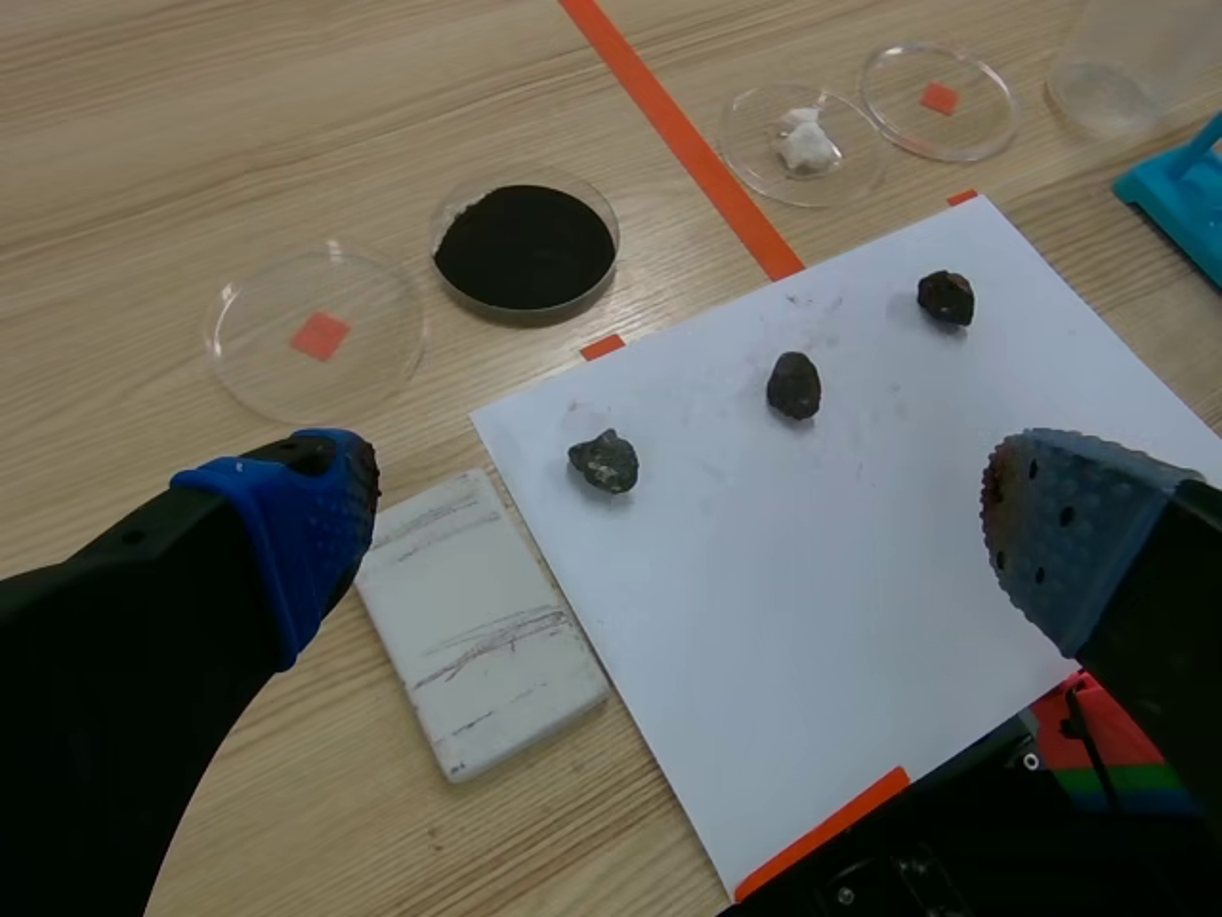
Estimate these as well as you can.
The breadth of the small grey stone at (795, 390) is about 0.022m.
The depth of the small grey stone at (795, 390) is 0.320m.
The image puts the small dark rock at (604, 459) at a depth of 0.298m.
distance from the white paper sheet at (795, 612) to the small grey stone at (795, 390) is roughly 0.094m
